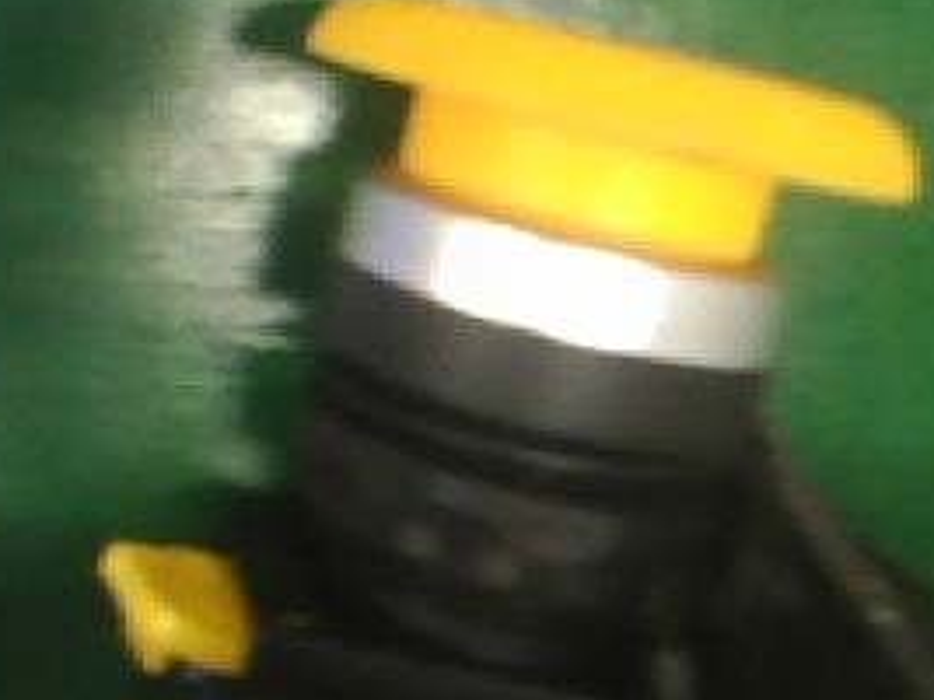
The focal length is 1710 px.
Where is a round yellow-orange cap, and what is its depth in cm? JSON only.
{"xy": [561, 131], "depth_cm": 10.0}
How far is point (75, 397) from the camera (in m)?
0.13
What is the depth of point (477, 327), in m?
0.10
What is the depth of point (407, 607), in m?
0.10
